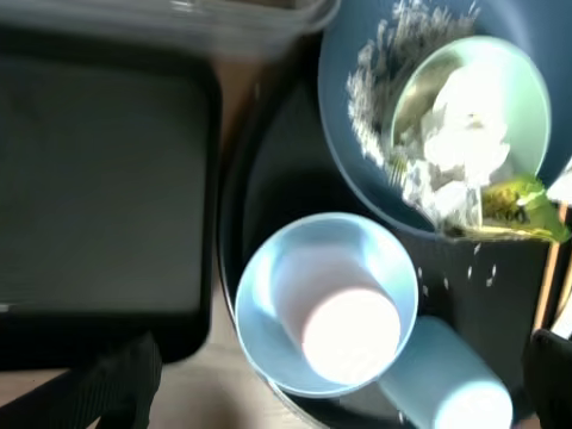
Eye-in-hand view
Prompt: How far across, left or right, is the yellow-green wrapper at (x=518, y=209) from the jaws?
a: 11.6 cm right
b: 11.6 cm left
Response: a

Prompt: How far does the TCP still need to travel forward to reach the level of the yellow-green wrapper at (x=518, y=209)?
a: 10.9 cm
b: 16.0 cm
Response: b

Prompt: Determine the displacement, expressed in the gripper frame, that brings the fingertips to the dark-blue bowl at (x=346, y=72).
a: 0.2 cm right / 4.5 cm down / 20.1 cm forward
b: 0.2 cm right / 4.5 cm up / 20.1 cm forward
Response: b

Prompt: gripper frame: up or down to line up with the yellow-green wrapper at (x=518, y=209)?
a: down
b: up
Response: a

